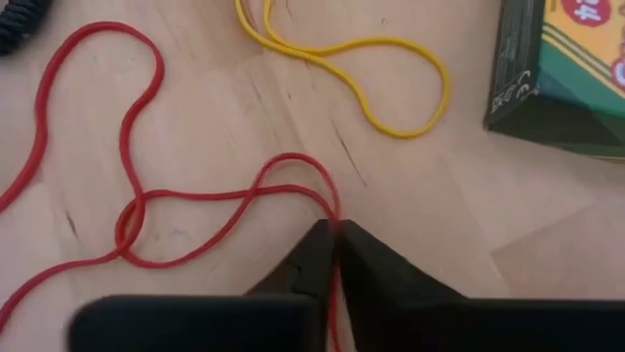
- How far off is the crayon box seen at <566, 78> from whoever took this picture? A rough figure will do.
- ~10 centimetres
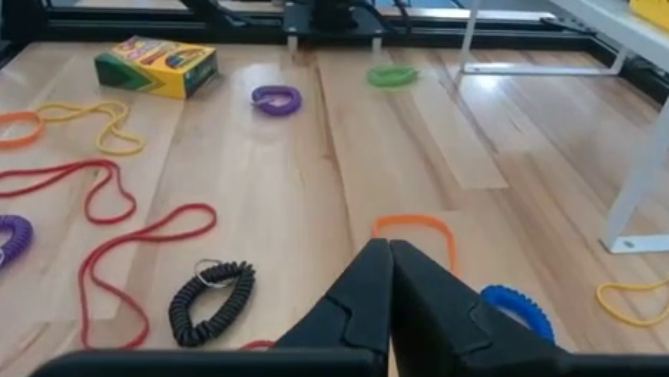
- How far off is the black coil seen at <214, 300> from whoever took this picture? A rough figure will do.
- ~27 centimetres
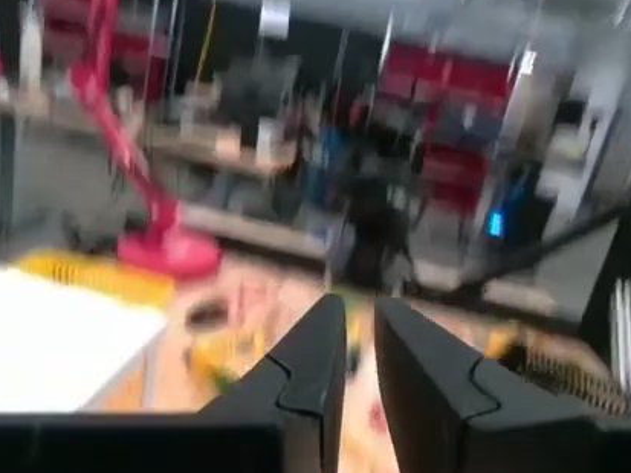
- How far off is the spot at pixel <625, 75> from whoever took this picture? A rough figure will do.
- ~349 centimetres
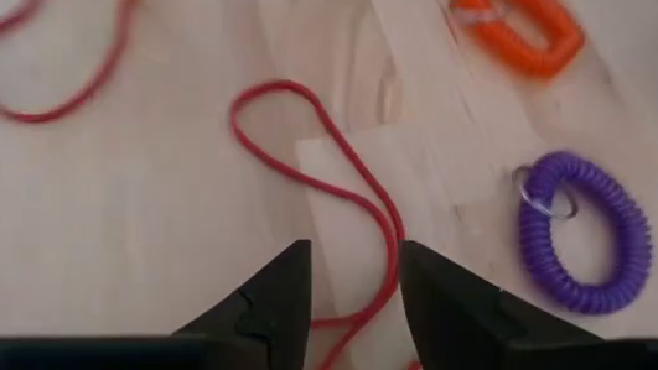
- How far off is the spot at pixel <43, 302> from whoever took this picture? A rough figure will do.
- ~11 centimetres
